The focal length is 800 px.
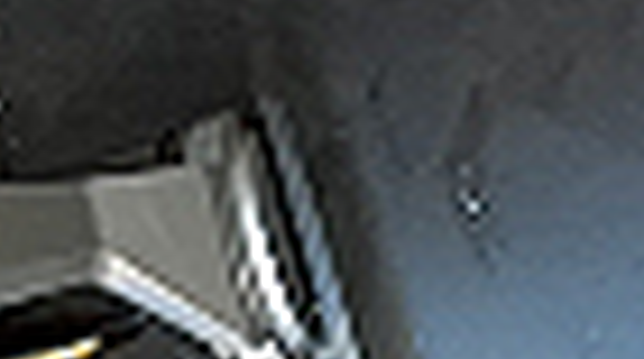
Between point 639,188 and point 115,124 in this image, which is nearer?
point 639,188

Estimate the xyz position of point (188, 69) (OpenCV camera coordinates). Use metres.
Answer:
(-0.076, -0.063, 0.450)

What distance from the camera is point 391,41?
1.333 ft

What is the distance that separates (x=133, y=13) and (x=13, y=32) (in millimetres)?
83

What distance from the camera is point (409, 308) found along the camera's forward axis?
390mm

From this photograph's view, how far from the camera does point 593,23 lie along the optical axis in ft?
1.283

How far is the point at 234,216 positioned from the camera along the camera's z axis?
32.1 centimetres

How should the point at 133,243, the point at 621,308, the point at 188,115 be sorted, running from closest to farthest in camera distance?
the point at 133,243
the point at 621,308
the point at 188,115

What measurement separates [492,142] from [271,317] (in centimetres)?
13.8

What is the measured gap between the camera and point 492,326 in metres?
0.384

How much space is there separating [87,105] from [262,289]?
198 millimetres

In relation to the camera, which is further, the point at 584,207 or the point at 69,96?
the point at 69,96

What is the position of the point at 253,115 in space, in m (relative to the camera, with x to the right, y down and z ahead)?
(-0.032, -0.029, 0.367)

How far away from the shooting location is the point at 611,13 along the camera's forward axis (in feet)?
1.281

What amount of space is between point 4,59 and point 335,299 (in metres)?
0.264

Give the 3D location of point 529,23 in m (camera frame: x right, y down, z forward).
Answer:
(0.092, -0.072, 0.396)

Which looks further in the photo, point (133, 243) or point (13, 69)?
point (13, 69)

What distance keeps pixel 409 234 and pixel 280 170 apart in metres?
0.072

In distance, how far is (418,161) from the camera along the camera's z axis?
0.397m

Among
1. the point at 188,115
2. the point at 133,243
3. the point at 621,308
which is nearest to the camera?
the point at 133,243

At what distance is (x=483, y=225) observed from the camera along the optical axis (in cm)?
38.9

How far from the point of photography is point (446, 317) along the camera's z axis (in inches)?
15.24

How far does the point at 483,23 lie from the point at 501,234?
9.9 centimetres
